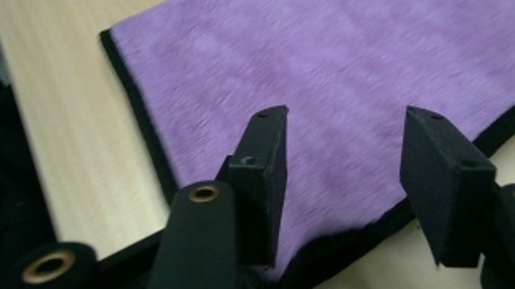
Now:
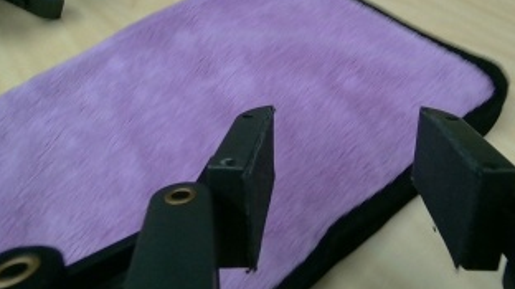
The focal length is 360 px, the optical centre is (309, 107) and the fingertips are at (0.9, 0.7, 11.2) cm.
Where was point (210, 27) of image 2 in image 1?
out of view
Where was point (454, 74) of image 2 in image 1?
out of view
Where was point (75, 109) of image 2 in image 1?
out of view
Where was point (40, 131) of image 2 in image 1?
[256, 0]
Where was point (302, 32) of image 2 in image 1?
out of view
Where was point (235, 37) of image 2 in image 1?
out of view
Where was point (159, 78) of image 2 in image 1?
out of view
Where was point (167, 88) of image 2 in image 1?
out of view
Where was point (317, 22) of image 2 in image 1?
out of view
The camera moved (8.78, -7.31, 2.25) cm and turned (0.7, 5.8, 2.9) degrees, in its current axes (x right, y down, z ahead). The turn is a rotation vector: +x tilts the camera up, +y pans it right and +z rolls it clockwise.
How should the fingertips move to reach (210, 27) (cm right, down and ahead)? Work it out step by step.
Match in image 1: out of view, so can't triangulate
Estimated depth ≈ 23.2 cm
Right of the camera = (x - centre x) * depth / focal length = (210 - 309) * 23.2 / 360 = -6.4 cm
Down from the camera = (y - centre y) * depth / focal length = (27 - 107) * 23.2 / 360 = -5.2 cm
Offset = (right, down, depth) - fingertips = (-6.4, -5.2, 23.2) - (0.9, 0.7, 11.2) = (-7.3, -5.9, 12.0) cm
Between the fingers? no
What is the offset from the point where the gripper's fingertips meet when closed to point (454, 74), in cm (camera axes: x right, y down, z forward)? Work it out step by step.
Match in image 1: out of view, so can't triangulate
Estimated depth ≈ 20.1 cm
Right of the camera = (x - centre x) * depth / focal length = (454 - 309) * 20.1 / 360 = 8.1 cm
Down from the camera = (y - centre y) * depth / focal length = (74 - 107) * 20.1 / 360 = -1.8 cm
Offset = (right, down, depth) - fingertips = (8.1, -1.8, 20.1) - (0.9, 0.7, 11.2) = (7.2, -2.5, 8.9) cm
Between the fingers? no
